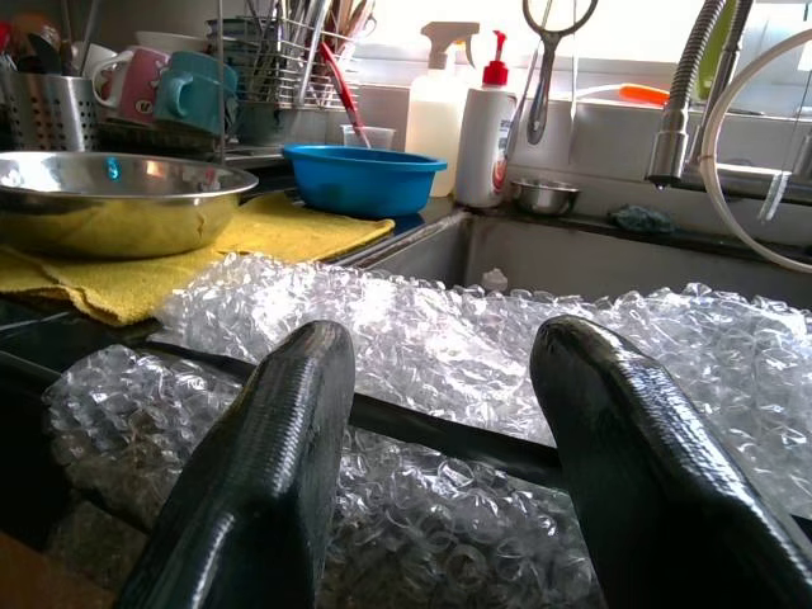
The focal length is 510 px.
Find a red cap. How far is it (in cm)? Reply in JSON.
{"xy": [495, 75], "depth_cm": 57.5}
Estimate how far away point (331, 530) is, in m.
0.130
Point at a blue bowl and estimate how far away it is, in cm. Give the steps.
Position in the image: (336, 190)
Edge pixels: (296, 176), (429, 189)
Size in pixels = sqrt((429 - 296)^2 + (189 - 176)^2) = 134 px
True size: about 12.9 cm
Depth = focal length * true size / size in pixels = 510 * 12.9 / 134 = 49.1 cm
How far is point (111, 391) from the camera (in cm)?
16.4
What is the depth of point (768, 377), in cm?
13.3
